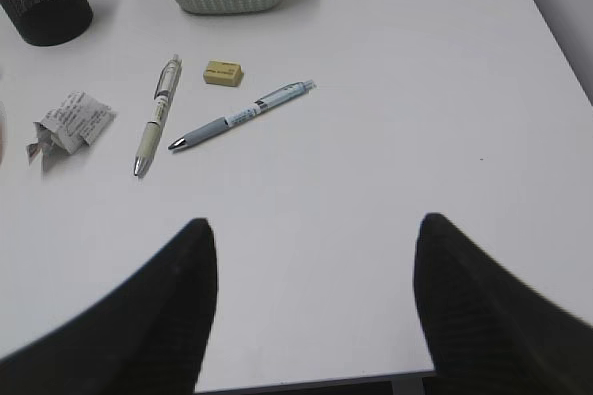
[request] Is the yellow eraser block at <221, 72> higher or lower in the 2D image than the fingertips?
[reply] higher
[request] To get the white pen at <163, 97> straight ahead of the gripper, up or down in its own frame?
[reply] down
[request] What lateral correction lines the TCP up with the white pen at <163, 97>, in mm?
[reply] left 135 mm
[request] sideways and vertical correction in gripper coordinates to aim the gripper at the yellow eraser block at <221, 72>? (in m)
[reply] left 0.084 m, down 0.051 m
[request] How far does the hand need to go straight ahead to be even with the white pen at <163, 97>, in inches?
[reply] approximately 13.2 in
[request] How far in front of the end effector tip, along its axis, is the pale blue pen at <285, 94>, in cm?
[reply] approximately 33.1 cm
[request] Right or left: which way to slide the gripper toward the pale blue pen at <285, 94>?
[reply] left
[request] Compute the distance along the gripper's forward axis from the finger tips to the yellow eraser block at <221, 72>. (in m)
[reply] approximately 0.356 m
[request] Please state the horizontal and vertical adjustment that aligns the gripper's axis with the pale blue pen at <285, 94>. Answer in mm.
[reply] left 23 mm, down 65 mm
